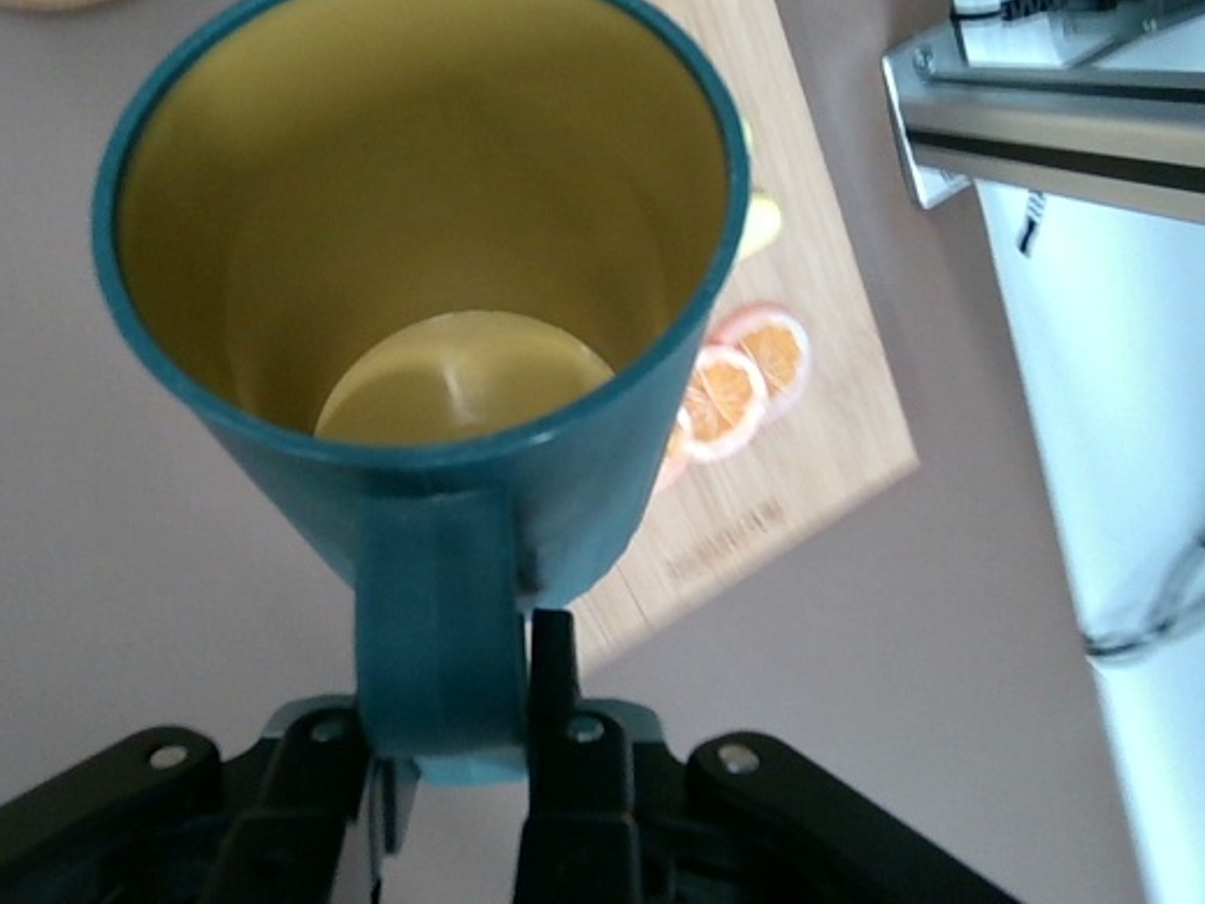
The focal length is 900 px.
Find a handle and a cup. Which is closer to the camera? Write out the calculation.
Handle: at (442, 654), depth ~ 9.7 cm
Cup: at (421, 205), depth ~ 15.7 cm
Compare the depths: 9.7 < 15.7
Answer: handle
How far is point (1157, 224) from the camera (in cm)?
51.7
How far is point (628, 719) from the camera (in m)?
0.13
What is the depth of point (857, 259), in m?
0.46
